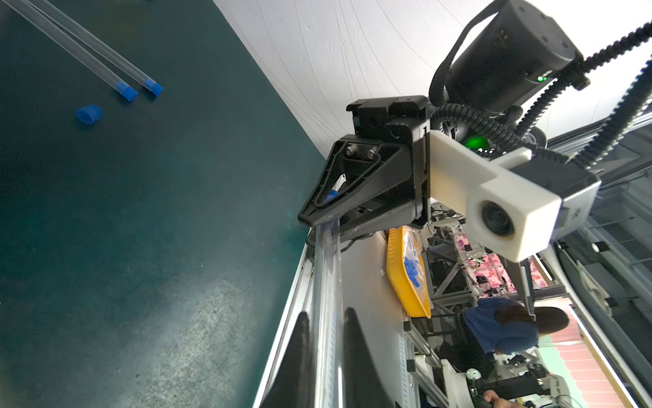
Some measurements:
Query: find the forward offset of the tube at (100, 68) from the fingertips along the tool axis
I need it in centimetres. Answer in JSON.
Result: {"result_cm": 27.2}
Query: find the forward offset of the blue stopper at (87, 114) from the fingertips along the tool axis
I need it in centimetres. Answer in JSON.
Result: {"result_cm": 20.7}
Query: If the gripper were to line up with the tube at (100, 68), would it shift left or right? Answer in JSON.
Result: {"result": "left"}
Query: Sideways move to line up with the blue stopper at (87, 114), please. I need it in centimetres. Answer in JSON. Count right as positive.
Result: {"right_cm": -26.5}
